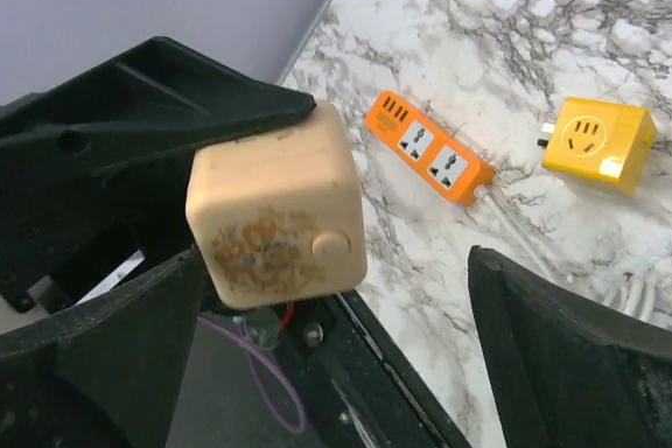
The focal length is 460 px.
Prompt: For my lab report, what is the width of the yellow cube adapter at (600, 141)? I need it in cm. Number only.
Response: 8.5

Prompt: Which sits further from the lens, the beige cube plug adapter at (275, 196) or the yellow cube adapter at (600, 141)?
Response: yellow cube adapter

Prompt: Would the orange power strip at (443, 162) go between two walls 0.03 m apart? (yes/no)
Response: no

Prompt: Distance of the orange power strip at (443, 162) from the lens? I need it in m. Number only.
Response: 0.453

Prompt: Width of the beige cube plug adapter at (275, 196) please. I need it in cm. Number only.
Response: 5.6

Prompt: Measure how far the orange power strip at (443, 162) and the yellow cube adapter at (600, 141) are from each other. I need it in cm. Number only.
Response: 15.0

